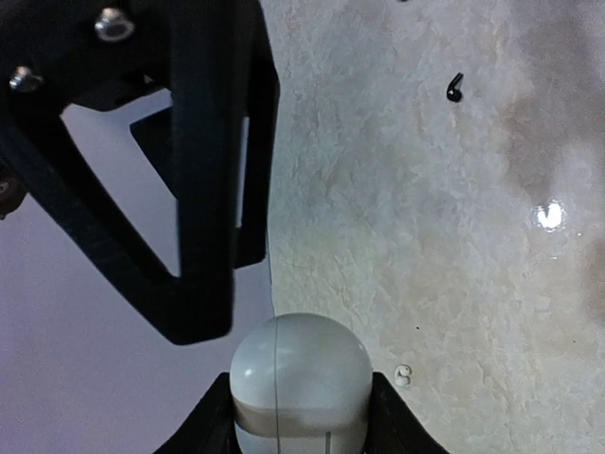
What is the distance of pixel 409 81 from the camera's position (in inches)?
13.59

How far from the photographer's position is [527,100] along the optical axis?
0.233 meters

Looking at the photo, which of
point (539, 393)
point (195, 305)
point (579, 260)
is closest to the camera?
point (195, 305)

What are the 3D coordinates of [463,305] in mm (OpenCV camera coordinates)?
(173, 88, 304)

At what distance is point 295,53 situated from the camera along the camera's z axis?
0.539 metres

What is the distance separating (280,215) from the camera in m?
0.605

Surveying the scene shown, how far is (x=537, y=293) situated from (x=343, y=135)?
1.070 feet

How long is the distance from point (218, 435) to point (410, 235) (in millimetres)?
330

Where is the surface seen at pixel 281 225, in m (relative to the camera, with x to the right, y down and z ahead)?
(-0.035, 0.006, 0.603)

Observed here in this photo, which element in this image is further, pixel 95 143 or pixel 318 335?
pixel 95 143

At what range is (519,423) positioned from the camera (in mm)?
234

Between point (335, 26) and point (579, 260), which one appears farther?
point (335, 26)

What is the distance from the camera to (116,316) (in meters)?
0.497

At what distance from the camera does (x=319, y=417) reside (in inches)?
2.72

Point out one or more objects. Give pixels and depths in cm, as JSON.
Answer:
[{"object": "white case", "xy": [301, 356], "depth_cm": 7.2}]

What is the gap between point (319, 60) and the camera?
0.484m

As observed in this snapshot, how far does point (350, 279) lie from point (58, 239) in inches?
19.37

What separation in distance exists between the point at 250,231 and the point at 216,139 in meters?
0.078
